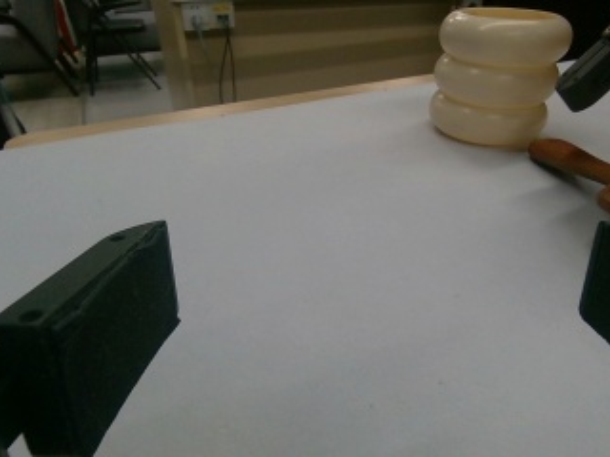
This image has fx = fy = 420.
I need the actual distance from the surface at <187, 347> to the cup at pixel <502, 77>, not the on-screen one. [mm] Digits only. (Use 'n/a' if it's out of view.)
295
